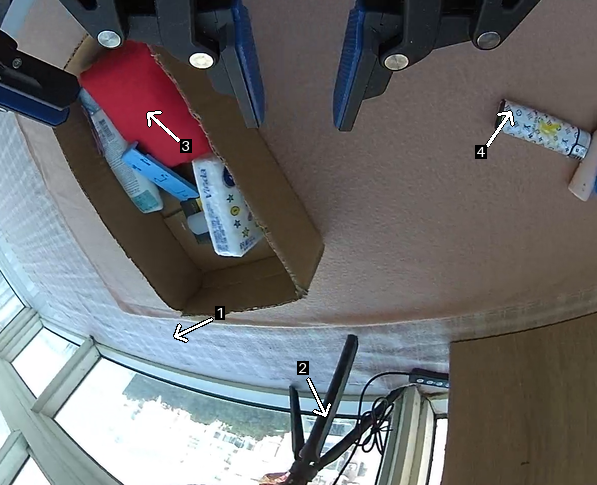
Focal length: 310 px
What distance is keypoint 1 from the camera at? 510 mm.
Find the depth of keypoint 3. 194 mm.
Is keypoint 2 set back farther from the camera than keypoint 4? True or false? True.
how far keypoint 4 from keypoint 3 254 mm.
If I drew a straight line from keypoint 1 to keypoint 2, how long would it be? 319 mm.
